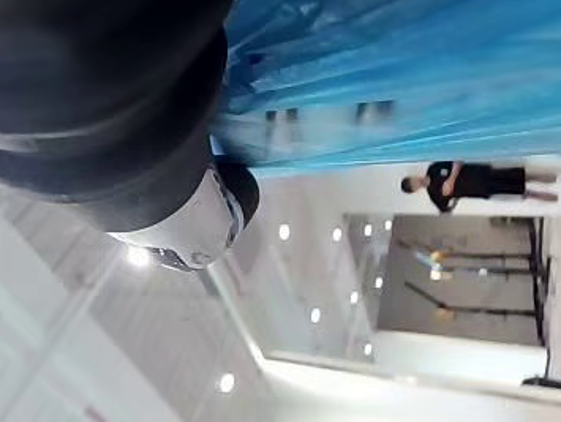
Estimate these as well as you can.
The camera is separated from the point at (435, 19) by 5.2in.
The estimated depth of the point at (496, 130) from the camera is 6.3in.
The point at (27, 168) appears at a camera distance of 3.8in.
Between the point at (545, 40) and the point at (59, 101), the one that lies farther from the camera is the point at (545, 40).
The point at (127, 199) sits 4.3in from the camera.
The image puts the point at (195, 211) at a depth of 5.4in.
